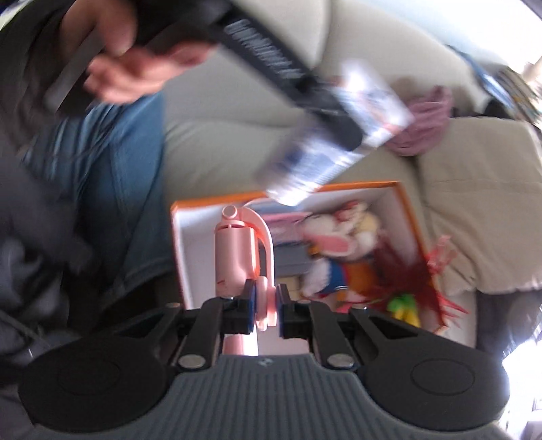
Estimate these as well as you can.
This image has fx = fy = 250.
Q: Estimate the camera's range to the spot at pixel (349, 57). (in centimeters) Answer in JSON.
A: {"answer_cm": 38.4}
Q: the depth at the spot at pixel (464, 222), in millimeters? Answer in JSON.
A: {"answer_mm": 370}
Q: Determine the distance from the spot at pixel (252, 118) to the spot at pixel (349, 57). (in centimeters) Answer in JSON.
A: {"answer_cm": 23.3}
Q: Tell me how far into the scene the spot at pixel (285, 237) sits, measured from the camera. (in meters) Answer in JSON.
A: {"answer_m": 0.251}
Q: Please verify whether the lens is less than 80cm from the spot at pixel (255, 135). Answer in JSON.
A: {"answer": true}
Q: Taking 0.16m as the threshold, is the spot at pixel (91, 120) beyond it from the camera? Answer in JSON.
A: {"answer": true}
